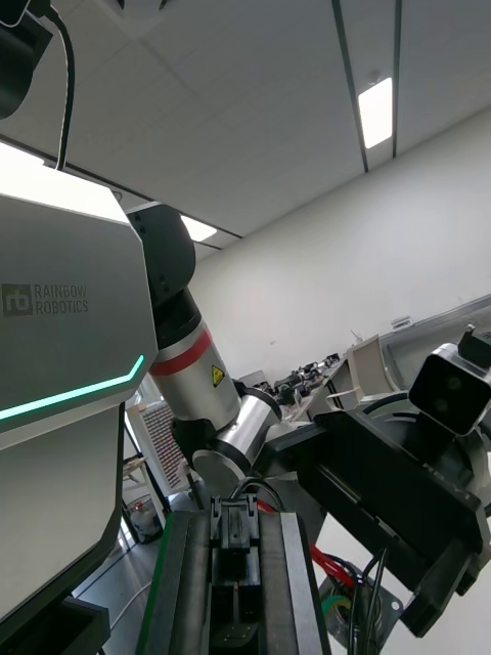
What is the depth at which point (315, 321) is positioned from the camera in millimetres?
4876

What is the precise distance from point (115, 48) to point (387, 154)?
10.473 ft

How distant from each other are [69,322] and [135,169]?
2.991m

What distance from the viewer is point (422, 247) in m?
4.311

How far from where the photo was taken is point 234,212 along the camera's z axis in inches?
169.94

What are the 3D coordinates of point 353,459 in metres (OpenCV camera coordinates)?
(0.075, 0.086, 0.264)

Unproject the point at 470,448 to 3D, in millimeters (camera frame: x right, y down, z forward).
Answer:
(164, 86, 285)

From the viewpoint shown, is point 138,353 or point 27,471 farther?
point 138,353

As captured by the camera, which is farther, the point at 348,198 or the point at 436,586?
the point at 348,198

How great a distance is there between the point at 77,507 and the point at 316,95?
314.6 cm

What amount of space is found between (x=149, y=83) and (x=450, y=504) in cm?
246.3

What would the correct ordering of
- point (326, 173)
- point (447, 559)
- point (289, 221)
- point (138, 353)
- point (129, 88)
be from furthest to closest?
1. point (289, 221)
2. point (326, 173)
3. point (129, 88)
4. point (138, 353)
5. point (447, 559)

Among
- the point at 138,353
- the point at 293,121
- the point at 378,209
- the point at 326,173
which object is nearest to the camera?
the point at 138,353

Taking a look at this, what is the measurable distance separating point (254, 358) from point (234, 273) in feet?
3.758

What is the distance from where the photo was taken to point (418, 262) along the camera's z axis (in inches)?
170.84

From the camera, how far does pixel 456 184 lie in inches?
162.82

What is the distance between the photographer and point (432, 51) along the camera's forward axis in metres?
2.752

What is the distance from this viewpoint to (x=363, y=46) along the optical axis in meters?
2.462

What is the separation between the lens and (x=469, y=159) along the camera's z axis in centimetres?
406.9

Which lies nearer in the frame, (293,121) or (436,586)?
(436,586)

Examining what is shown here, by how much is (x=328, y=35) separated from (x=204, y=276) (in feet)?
11.612

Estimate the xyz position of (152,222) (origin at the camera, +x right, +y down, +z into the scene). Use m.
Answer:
(-0.080, -0.098, 0.371)

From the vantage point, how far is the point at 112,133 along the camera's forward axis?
7.995 feet
